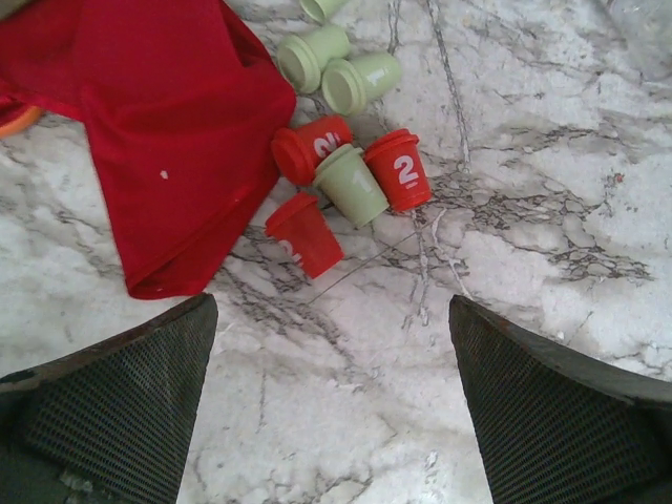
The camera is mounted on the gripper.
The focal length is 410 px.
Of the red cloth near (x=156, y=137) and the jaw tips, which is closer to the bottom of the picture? the jaw tips
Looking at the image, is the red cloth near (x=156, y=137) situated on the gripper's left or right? left
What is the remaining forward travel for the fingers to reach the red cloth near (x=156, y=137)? 0.132 m
